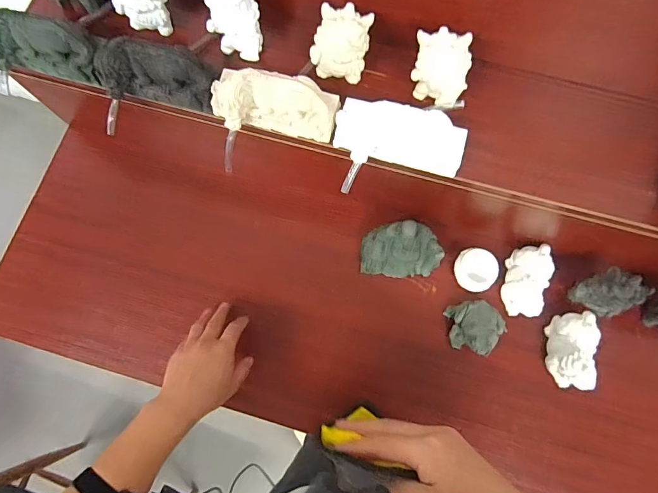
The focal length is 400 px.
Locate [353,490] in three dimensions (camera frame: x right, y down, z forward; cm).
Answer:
(2.4, 24.3, 40.9)

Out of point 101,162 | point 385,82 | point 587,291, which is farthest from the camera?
point 101,162

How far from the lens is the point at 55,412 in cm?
166.5

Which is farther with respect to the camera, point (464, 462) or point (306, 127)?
point (306, 127)

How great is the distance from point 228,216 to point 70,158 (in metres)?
0.32

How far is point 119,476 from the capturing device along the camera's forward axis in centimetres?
45.2

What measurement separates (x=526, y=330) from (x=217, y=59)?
655 millimetres

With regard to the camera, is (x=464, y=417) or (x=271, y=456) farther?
(x=271, y=456)

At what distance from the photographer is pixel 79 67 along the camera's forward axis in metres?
0.54

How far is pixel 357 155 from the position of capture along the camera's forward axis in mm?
525

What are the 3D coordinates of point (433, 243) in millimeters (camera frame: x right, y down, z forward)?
(176, -6, 678)

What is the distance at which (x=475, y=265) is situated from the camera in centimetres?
68.0

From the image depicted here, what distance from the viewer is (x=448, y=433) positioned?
370mm

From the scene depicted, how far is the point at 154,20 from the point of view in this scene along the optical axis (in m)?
0.56

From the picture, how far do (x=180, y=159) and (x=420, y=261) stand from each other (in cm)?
49.2

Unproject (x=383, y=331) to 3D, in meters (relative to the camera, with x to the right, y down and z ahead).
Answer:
(0.092, 0.143, 0.686)

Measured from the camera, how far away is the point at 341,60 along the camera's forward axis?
1.734 feet

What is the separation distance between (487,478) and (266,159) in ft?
2.01

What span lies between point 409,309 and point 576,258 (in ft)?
0.99

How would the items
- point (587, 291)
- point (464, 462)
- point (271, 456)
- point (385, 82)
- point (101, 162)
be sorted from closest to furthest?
point (464, 462) → point (385, 82) → point (587, 291) → point (101, 162) → point (271, 456)

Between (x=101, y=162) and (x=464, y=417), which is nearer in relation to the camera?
(x=464, y=417)

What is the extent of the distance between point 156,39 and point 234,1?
0.17 metres

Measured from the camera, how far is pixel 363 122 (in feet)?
1.69
